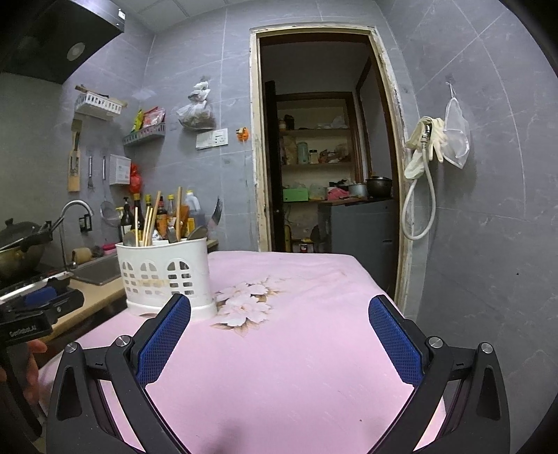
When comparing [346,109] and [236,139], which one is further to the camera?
[346,109]

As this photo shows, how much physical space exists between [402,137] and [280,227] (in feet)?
4.04

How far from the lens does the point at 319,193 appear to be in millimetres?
2199

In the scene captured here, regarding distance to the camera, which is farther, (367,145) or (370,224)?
(367,145)

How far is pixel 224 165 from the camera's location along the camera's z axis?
988mm

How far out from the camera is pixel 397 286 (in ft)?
3.32

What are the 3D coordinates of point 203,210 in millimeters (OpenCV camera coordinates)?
(-368, -113, 1033)

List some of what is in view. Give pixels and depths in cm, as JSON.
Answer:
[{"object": "doorway", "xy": [324, 157], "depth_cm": 217.2}]

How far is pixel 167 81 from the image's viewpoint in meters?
0.94

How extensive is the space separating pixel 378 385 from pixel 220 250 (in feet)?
3.22

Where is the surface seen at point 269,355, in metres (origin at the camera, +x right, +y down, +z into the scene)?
(-0.009, 0.146, 0.228)

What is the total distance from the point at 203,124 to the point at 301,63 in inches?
60.06

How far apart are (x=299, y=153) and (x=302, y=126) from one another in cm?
33.5

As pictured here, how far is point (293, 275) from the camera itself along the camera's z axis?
50.1cm

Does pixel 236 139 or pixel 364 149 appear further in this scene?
pixel 364 149

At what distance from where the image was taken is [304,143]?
217.1 centimetres

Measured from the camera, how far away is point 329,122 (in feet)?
6.93

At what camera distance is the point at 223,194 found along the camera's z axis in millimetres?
1011
